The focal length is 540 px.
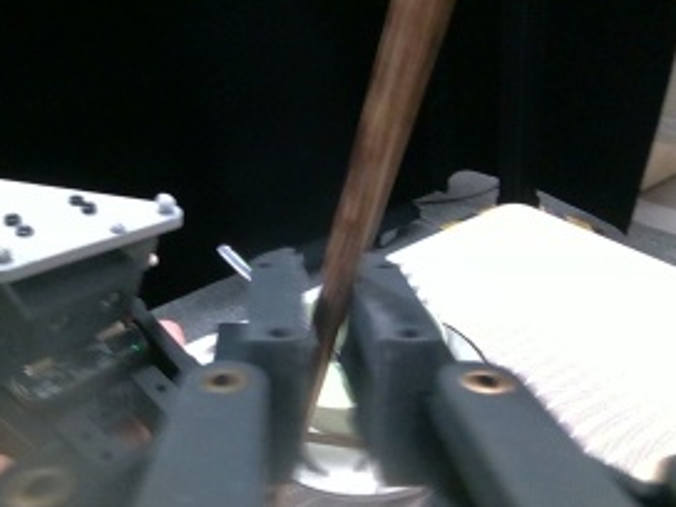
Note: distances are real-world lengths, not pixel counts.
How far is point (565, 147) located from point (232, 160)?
2.940 feet

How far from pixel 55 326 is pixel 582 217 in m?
1.720

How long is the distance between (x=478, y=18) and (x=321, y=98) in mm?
494

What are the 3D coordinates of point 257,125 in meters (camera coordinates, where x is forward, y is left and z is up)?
(1.405, 0.214, 0.335)

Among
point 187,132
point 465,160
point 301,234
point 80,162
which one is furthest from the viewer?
point 465,160

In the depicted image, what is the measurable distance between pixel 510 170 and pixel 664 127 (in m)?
0.419

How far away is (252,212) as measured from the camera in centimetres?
150.6

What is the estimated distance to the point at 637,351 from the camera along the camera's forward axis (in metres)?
0.436

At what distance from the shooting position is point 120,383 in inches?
7.11

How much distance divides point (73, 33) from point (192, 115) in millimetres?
319

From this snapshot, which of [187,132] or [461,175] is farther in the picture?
[461,175]

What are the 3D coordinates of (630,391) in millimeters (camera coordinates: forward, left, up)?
(405, -204, -98)

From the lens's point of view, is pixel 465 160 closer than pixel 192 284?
No

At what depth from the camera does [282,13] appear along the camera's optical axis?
1317 mm

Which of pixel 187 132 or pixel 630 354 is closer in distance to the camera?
pixel 630 354

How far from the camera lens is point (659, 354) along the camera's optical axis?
1.417 feet

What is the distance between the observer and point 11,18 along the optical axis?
3.317 feet

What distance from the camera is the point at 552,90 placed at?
58.93 inches

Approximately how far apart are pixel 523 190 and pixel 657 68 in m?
0.520

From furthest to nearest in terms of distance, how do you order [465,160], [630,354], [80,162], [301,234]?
[465,160] > [301,234] > [80,162] > [630,354]

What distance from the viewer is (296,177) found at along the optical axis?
1536 millimetres

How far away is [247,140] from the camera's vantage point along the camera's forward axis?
4.605 feet

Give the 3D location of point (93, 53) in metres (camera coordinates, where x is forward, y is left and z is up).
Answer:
(1.120, 0.531, 0.436)
